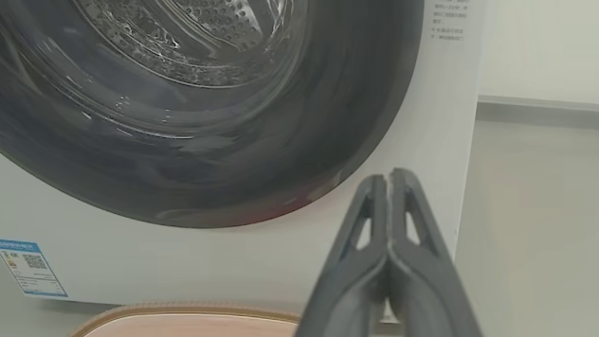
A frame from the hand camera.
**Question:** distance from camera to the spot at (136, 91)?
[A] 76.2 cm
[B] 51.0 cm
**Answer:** B

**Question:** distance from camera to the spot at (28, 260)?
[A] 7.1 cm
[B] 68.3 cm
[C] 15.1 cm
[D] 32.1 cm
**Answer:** B

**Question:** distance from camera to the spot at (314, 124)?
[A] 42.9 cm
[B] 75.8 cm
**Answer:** A

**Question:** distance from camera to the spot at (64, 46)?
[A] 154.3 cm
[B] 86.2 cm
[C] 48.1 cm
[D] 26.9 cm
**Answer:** C

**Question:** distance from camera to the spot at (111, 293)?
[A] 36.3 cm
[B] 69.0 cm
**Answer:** B

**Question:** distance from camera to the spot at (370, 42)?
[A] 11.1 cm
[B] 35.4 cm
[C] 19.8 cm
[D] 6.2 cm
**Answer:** B

